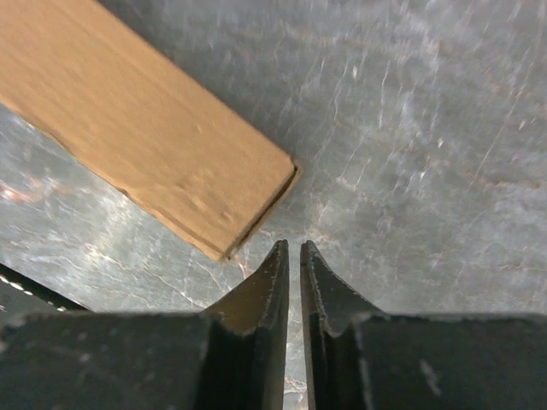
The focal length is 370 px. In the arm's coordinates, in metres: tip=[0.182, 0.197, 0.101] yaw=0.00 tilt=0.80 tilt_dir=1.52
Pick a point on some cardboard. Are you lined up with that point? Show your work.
Cardboard: at (47, 51)
Where the gripper would land if lowered straight down: (288, 218)
Gap right in the picture ≈ -0.088 m
Gap up in the picture ≈ 0.073 m
Picture right, in the arm's axes = (cos(yaw), sin(yaw)) = (cos(0.00), sin(0.00)) = (1.000, 0.000)
Picture up, in the arm's axes = (-sin(yaw), cos(yaw)) = (0.000, 1.000)
Move = gap right · picture right + gap up · picture up = -0.088 · (1.000, 0.000) + 0.073 · (0.000, 1.000) = (-0.088, 0.073) m
New position = tip + move = (0.182, 0.197) + (-0.088, 0.073) = (0.094, 0.270) m
Distance to move = √((-0.088)² + 0.073²) = 0.114 m
Lined up (within 0.02 m)? 0.114 ≥ 0.02, so no
